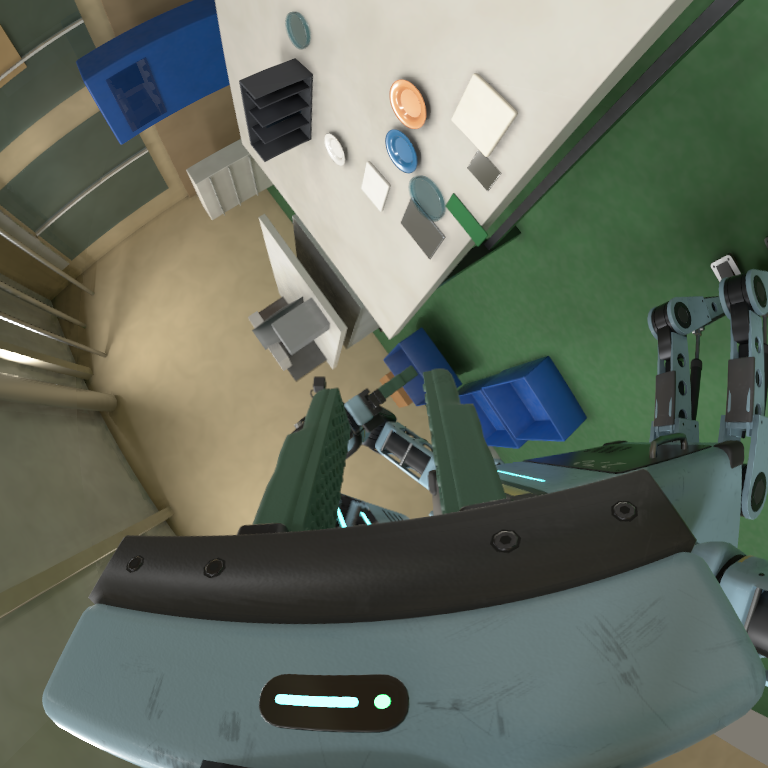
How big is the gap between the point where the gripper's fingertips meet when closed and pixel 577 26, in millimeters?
457

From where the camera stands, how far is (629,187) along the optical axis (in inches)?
40.32

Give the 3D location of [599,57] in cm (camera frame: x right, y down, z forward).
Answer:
(23.2, -35.1, 27.0)

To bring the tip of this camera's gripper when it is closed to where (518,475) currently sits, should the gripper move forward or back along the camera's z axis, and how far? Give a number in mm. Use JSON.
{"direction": "forward", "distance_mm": 375}

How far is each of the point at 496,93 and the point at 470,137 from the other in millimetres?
102

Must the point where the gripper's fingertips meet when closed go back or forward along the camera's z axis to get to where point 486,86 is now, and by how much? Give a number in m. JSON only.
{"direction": "forward", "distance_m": 0.265}

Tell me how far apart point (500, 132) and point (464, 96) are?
81mm

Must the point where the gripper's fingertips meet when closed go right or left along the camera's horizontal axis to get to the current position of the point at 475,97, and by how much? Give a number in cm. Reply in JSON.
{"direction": "right", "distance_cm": 13.1}

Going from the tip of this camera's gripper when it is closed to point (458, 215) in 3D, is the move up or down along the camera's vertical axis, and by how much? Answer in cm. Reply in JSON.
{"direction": "up", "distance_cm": 33.0}

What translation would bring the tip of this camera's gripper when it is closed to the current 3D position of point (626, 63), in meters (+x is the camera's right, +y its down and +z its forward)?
(0.262, -0.354, 0.111)

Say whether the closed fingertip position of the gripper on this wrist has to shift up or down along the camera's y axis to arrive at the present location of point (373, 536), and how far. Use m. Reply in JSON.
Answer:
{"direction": "down", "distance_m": 0.019}

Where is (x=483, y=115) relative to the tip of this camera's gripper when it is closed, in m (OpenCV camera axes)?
(0.144, -0.396, 0.310)

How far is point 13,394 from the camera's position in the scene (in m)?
2.32

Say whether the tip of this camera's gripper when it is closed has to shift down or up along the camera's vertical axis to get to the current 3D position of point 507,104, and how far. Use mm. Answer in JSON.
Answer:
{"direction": "up", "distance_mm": 385}

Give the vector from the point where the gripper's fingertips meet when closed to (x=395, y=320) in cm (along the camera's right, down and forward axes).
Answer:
(4.1, -23.7, 125.4)

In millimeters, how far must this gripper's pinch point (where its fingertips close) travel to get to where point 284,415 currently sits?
4741

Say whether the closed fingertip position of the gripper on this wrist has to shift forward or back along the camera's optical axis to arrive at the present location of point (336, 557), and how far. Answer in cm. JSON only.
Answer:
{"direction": "back", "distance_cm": 9.3}

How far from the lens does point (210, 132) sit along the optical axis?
3895 millimetres

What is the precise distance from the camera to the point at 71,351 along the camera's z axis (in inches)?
168.83
